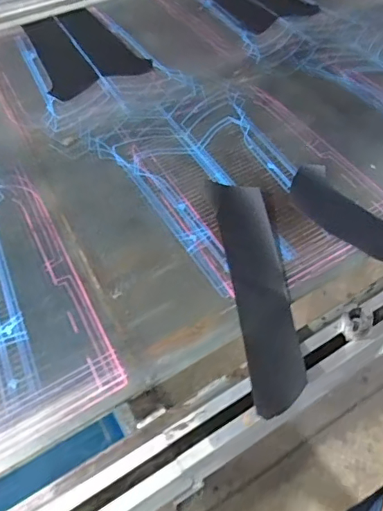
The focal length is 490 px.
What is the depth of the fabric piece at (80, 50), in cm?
119.2
